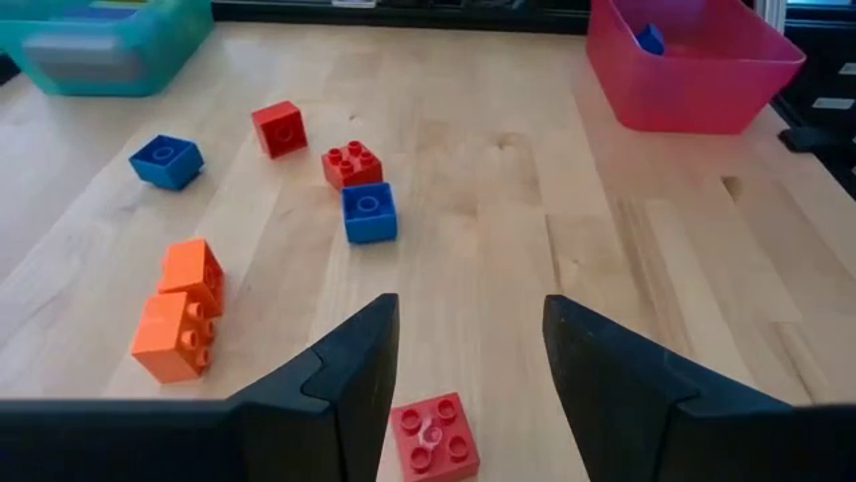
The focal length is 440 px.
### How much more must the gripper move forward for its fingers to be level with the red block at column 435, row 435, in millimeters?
Around 47 millimeters to go.

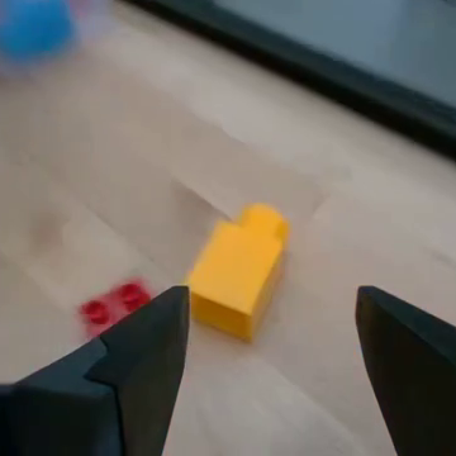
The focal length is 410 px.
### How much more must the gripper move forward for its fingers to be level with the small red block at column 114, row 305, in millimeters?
Around 62 millimeters to go.

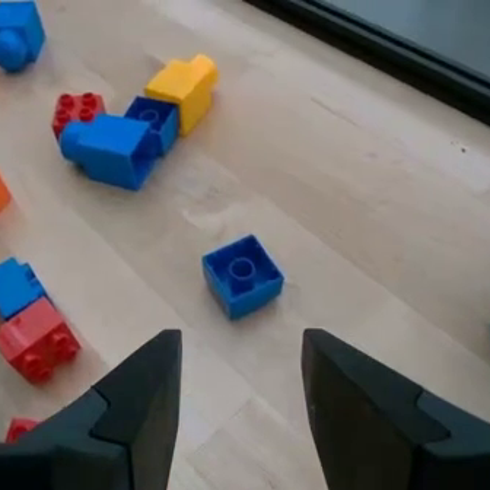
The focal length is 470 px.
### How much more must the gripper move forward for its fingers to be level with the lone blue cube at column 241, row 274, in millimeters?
Around 140 millimeters to go.

